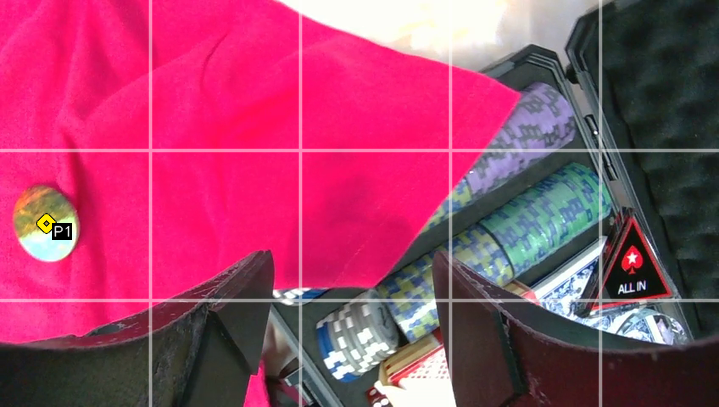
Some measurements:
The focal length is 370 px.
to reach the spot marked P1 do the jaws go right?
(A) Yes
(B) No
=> B
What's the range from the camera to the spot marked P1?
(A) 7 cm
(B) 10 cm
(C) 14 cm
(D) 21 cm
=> D
